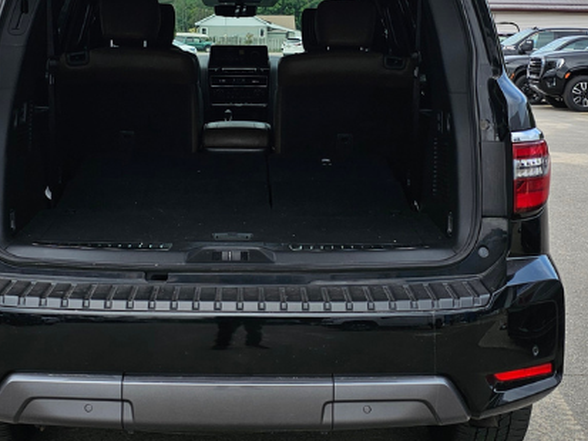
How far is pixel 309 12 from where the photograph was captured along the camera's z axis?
548 cm

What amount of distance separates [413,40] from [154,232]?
1493 mm

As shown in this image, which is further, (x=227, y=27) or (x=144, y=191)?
(x=227, y=27)

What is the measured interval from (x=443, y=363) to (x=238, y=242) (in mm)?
815

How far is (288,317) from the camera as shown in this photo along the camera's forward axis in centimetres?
286

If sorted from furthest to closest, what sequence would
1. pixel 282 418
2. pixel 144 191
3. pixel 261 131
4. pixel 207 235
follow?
pixel 261 131 > pixel 144 191 > pixel 207 235 > pixel 282 418

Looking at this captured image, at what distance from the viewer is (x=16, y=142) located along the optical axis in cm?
339

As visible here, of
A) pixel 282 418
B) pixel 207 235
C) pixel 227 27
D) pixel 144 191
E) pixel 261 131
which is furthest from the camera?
pixel 227 27

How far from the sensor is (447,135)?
11.6 feet

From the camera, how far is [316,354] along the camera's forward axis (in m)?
2.86

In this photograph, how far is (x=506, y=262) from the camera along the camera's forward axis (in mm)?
3145

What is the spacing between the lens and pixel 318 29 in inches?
191

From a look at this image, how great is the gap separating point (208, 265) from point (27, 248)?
56cm

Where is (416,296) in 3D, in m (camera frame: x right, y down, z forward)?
(0.34, 0.21, 2.97)

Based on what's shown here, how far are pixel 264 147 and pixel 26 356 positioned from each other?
2.55m

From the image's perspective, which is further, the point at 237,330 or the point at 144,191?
the point at 144,191

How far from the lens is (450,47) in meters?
3.33

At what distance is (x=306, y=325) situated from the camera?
286cm

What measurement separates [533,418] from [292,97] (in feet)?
5.61

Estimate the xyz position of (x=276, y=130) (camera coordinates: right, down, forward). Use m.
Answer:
(-0.08, -0.43, 4.95)

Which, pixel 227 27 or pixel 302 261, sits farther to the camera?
pixel 227 27

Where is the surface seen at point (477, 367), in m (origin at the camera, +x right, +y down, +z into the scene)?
(0.50, 0.40, 2.97)

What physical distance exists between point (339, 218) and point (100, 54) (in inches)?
51.1
